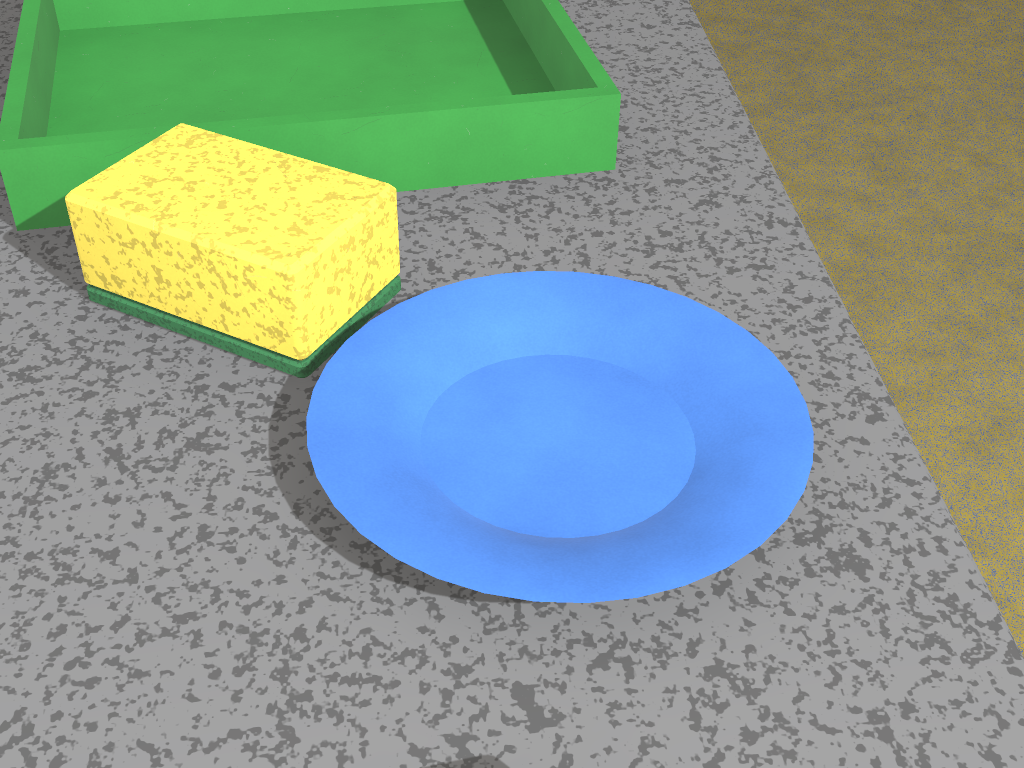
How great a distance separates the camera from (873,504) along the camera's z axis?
33.7 centimetres

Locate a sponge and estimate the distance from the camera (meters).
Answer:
(239, 246), 0.358 meters

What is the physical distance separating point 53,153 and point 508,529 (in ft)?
0.72

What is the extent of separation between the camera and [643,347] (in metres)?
0.38

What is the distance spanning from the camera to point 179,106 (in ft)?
1.67

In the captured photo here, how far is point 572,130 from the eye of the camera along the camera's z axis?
18.28 inches

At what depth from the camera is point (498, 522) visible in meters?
0.32

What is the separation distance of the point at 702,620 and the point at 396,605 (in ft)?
0.25

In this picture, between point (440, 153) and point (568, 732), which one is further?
point (440, 153)

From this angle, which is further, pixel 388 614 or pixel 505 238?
pixel 505 238

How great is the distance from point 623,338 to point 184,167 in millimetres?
150

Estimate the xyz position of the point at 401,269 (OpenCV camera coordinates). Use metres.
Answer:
(-0.038, -0.039, 0.423)

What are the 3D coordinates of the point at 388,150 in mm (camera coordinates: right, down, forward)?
(-45, -86, 452)

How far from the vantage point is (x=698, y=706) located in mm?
284

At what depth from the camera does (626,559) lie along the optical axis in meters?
0.30

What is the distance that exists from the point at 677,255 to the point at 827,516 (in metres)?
0.13

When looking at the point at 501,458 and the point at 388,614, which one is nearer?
the point at 388,614

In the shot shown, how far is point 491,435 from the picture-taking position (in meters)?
0.35
